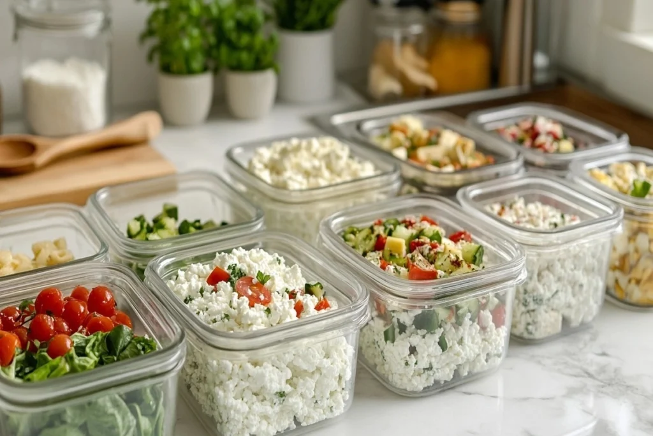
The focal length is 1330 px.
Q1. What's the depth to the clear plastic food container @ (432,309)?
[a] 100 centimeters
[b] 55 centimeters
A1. a

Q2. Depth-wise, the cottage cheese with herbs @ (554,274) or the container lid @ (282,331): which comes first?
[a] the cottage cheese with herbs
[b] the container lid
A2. b

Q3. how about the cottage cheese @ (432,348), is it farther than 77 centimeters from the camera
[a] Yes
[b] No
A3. a

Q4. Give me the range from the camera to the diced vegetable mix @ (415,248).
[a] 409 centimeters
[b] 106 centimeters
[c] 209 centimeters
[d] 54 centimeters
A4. b

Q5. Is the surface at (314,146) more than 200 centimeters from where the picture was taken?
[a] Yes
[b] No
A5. b

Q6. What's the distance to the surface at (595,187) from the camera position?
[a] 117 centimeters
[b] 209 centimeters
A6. a

